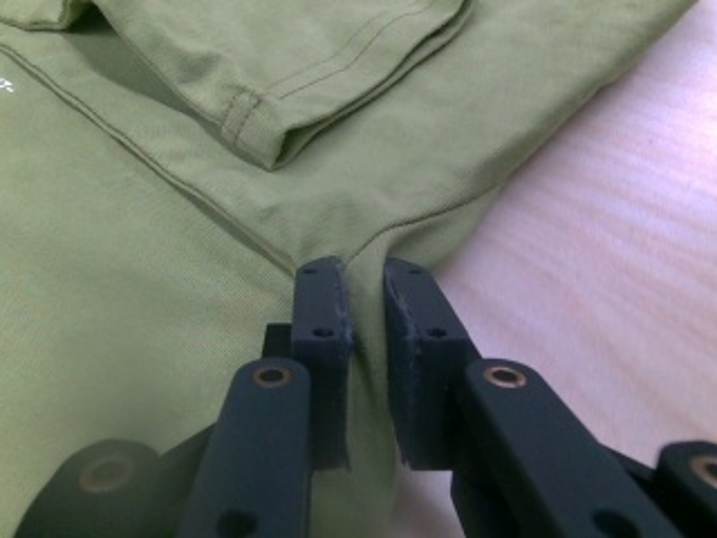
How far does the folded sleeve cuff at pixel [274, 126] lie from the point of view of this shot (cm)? about 11.1 cm
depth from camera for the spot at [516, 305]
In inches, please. about 4.7 in
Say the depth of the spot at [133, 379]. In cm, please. about 9.0 cm
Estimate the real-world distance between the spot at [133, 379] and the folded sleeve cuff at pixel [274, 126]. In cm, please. about 6.3 cm
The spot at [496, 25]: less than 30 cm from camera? yes
